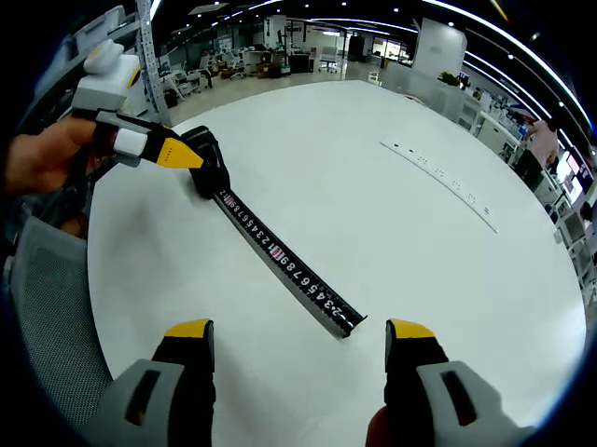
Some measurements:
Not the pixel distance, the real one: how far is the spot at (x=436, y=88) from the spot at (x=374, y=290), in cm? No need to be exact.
103 cm

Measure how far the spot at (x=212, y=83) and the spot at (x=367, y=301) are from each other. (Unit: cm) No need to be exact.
524 cm

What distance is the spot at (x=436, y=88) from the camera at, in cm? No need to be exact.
60 cm

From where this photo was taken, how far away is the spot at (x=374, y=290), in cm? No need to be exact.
18 cm

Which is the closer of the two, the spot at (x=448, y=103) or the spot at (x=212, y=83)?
The spot at (x=448, y=103)

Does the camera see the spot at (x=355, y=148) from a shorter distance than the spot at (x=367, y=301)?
No

